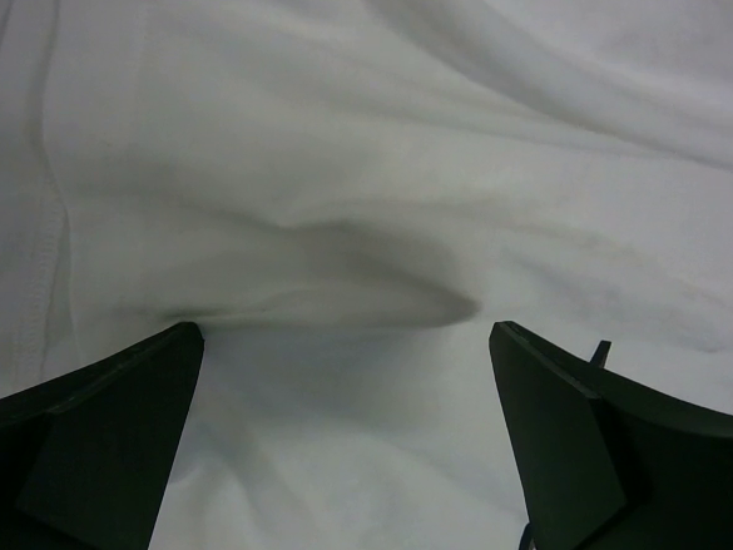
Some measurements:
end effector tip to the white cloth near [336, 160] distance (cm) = 5.2
